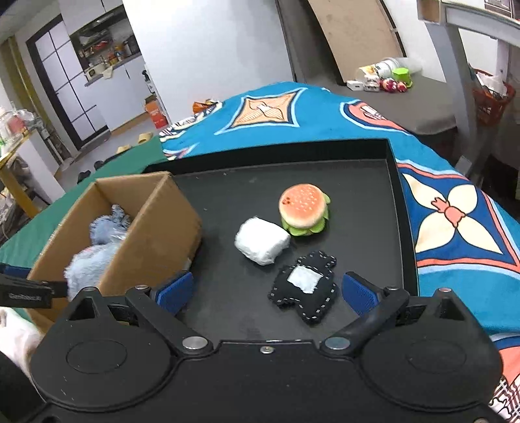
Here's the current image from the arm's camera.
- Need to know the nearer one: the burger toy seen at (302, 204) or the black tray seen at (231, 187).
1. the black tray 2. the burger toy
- 2.
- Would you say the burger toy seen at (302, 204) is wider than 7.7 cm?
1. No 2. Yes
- 1.
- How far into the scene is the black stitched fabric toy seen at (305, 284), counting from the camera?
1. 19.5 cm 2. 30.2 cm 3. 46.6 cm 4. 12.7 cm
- 1.
